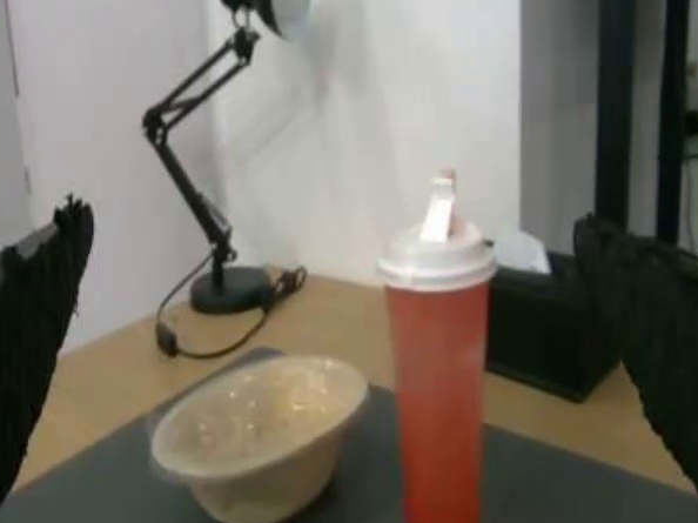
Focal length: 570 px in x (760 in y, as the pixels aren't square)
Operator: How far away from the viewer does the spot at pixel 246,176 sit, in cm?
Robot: about 121.8 cm
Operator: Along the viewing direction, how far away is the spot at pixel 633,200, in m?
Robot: about 1.176 m
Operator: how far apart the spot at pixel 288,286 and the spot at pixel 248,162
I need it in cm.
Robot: about 29.0 cm
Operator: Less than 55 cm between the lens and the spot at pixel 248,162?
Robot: no
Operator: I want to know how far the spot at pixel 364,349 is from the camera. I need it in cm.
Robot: about 81.7 cm
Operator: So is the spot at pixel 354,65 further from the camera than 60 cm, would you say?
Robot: yes
